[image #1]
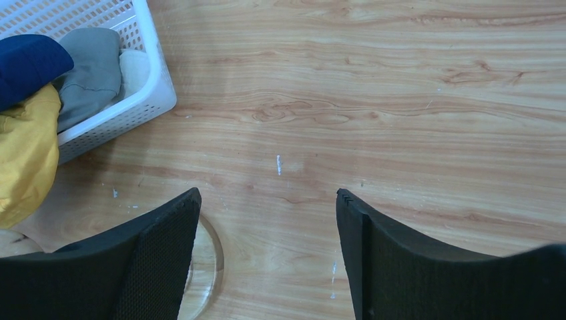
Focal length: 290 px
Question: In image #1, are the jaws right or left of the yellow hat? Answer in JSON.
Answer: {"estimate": "right"}

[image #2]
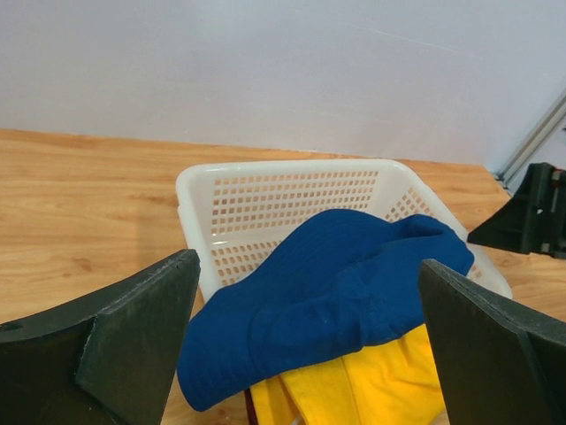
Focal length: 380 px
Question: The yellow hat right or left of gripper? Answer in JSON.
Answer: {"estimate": "right"}

